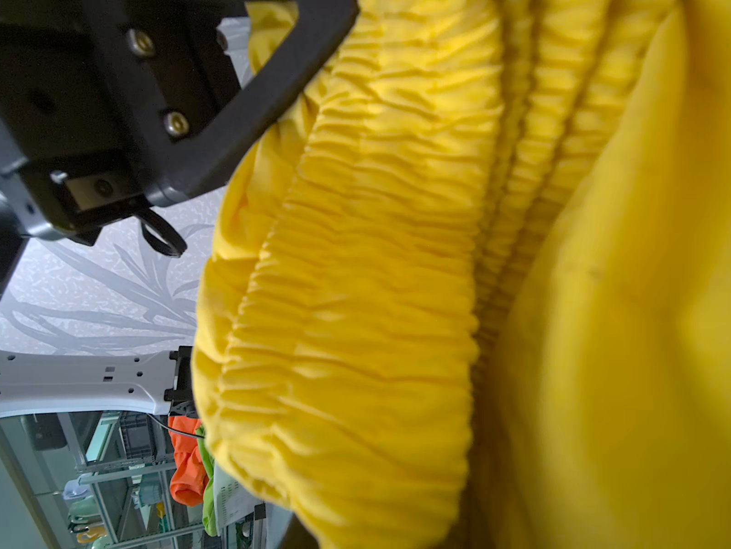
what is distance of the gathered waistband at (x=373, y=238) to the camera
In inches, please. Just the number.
2.5
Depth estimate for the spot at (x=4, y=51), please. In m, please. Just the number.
0.077
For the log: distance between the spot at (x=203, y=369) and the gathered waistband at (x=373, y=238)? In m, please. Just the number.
0.046
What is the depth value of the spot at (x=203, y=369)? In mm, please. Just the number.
66
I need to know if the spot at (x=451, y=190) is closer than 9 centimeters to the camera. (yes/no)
Yes
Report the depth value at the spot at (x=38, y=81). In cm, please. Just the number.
8.2
